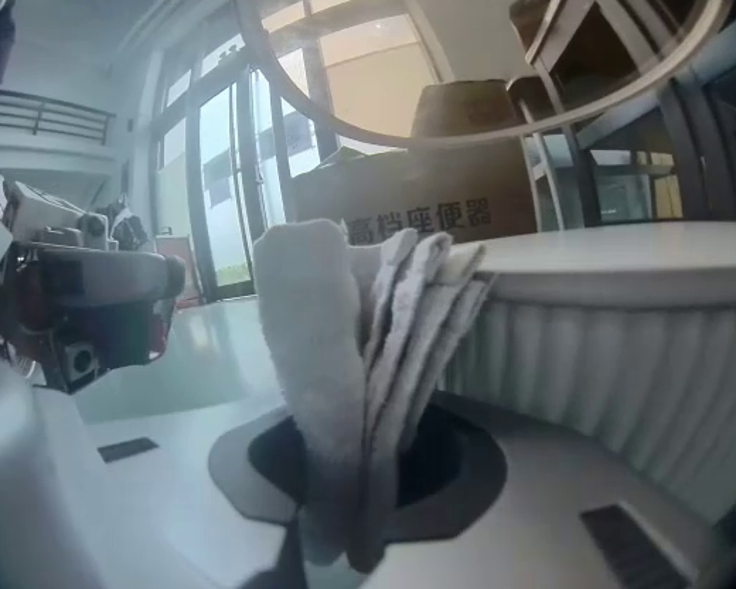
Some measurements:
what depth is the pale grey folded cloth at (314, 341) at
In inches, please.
Roughly 2.7 inches
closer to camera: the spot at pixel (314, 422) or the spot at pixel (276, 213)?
The spot at pixel (314, 422)
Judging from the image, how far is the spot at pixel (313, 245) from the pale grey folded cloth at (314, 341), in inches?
Roughly 1.3 inches
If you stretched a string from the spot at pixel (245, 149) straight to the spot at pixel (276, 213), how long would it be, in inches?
Roughly 29.8 inches
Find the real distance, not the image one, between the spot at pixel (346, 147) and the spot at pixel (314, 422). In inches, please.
Roughly 27.7 inches
